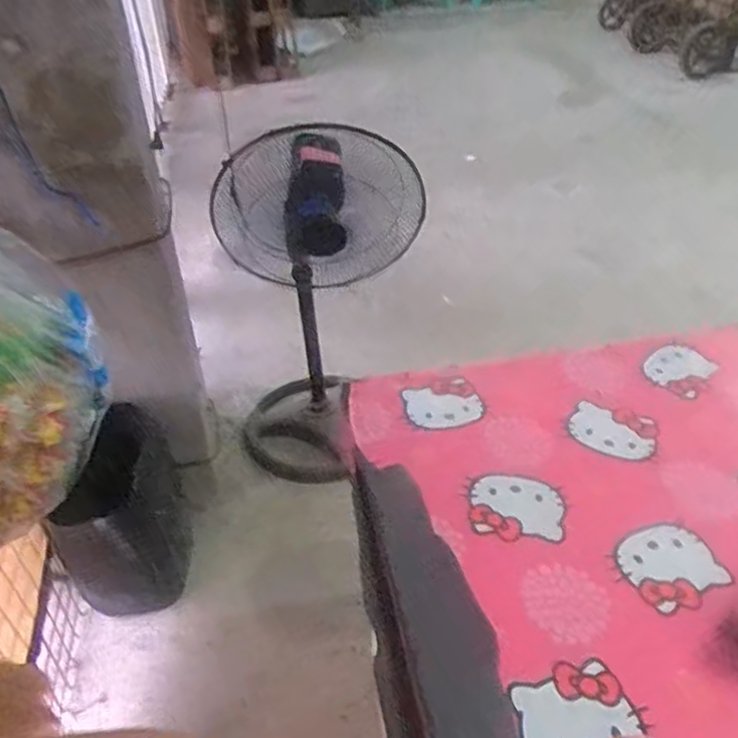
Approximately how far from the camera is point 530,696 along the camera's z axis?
1.547 feet

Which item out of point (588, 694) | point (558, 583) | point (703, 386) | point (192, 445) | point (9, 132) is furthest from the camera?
point (192, 445)

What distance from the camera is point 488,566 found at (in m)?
0.55

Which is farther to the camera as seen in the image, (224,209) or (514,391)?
(224,209)

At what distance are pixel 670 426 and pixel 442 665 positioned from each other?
34.4 centimetres

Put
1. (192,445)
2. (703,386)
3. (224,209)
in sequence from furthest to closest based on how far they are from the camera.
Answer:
(192,445)
(224,209)
(703,386)

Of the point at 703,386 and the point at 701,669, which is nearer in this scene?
the point at 701,669

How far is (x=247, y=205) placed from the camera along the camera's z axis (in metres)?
1.47

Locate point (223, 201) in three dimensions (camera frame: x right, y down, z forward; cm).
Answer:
(-30.2, -34.8, 144.3)

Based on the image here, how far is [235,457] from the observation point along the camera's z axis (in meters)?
2.00

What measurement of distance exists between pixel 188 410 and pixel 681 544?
137.5cm

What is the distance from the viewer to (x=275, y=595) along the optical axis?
1.59 metres

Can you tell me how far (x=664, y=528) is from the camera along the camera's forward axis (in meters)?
0.58

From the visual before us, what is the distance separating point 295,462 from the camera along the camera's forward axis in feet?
6.63

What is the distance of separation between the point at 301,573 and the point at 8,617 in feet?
2.10

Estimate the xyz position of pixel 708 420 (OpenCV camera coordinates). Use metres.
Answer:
(0.338, 0.052, 0.690)

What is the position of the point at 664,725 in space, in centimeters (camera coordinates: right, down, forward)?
(19.4, 23.4, 45.6)

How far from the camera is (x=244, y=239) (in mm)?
1560

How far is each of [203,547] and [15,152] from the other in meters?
0.97

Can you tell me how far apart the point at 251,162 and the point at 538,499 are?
1019mm

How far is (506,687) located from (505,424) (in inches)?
10.74

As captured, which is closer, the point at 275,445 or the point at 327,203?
the point at 327,203

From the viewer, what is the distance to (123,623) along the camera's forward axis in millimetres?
1567
